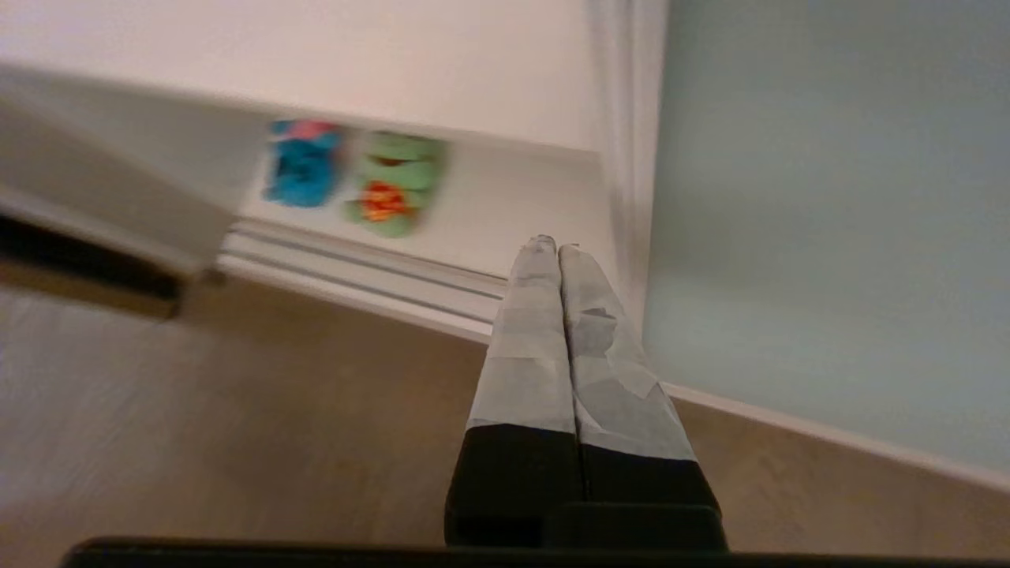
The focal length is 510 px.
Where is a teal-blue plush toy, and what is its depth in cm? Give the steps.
Location: (306, 174)
Endpoints: (276, 161), (338, 167)
Size in pixels = sqrt((338 - 276)**2 + (167 - 161)**2) = 62 px
True size ~ 10.7 cm
Distance = focal length * true size / size in pixels = 510 * 10.7 / 62 = 88.0 cm
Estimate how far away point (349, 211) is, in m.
0.912
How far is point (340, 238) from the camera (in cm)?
93.0
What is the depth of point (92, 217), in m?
0.757
